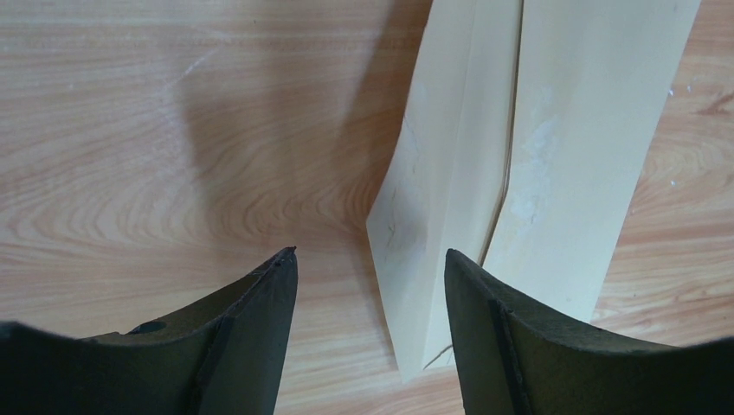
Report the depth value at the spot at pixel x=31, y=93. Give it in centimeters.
In this image, the depth of the spot at pixel x=31, y=93 is roughly 11.8 cm.

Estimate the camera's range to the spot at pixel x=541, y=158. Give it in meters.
The spot at pixel x=541, y=158 is at a depth of 0.177 m.

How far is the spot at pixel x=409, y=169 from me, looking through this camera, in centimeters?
From the viewpoint of this photo, the spot at pixel x=409, y=169 is 15.8 cm away.

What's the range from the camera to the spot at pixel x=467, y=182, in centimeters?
Measured from the camera, the spot at pixel x=467, y=182 is 17.2 cm away.

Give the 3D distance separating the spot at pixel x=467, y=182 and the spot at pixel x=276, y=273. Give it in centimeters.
The spot at pixel x=467, y=182 and the spot at pixel x=276, y=273 sit about 9.9 cm from each other.

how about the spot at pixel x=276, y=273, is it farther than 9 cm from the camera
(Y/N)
Y

